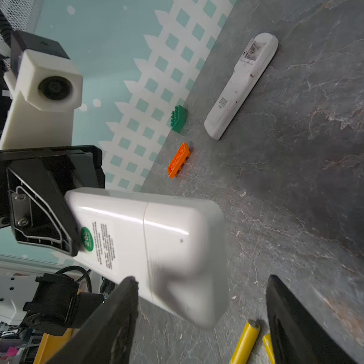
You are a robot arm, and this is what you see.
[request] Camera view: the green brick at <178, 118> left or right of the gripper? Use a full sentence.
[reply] Relative to the end effector, the green brick at <178, 118> falls on the left.
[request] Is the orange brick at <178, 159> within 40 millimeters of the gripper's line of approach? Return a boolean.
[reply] False
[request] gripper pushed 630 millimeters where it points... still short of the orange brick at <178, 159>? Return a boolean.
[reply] False
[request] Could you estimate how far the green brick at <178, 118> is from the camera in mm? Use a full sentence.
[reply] The estimated depth of the green brick at <178, 118> from the camera is 472 millimeters.
